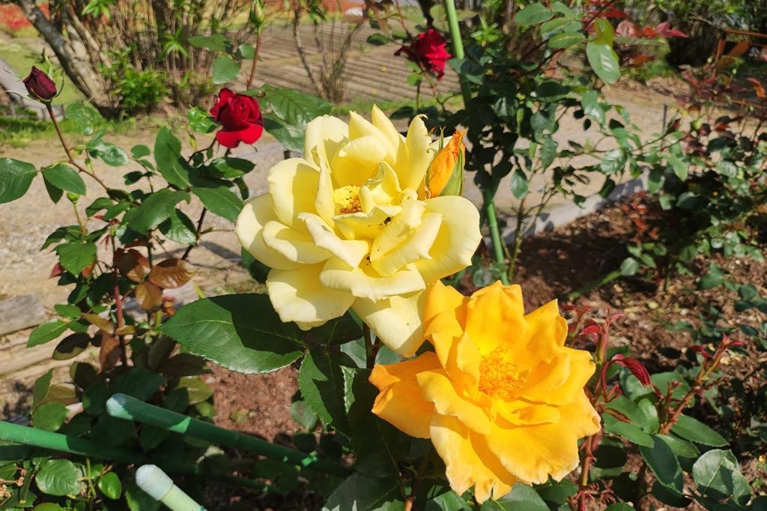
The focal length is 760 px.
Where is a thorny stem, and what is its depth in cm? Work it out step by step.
Location: (119, 307)
Edge pixels: (113, 234), (123, 365)
Span in pixels = √((123 − 113)² + (365 − 234)²) = 131 px
Real span ≈ 11.4 cm
Depth = focal length × real span ÷ span in pixels = 760 × 11.4 ÷ 131 = 66.1 cm
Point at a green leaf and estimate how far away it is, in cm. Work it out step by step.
Location: (235, 332)
Edge pixels: (168, 320), (301, 346)
Span in pixels = √((301 − 168)² + (346 − 320)²) = 136 px
Real span ≈ 7.4 cm
Depth = focal length × real span ÷ span in pixels = 760 × 7.4 ÷ 136 = 41.4 cm
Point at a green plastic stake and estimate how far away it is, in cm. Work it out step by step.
Location: (213, 433)
Edge pixels: (106, 401), (350, 472)
Span in pixels = √((350 − 106)² + (472 − 401)²) = 254 px
Real span ≈ 16.0 cm
Depth = focal length × real span ÷ span in pixels = 760 × 16.0 ÷ 254 = 47.9 cm
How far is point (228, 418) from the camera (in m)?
0.883
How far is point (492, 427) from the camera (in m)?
0.366
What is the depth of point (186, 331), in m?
0.406
